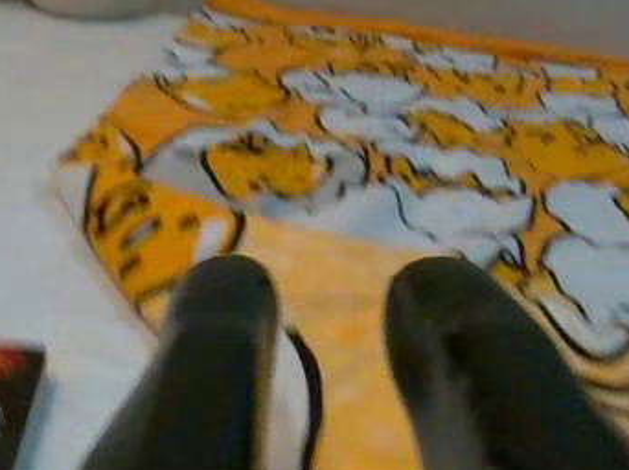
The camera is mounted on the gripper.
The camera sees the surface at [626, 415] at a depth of 34.2 cm.
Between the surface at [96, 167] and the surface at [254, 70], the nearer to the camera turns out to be the surface at [96, 167].
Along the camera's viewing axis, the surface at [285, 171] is 57.9 cm out.
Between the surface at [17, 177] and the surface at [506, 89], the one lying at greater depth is the surface at [506, 89].
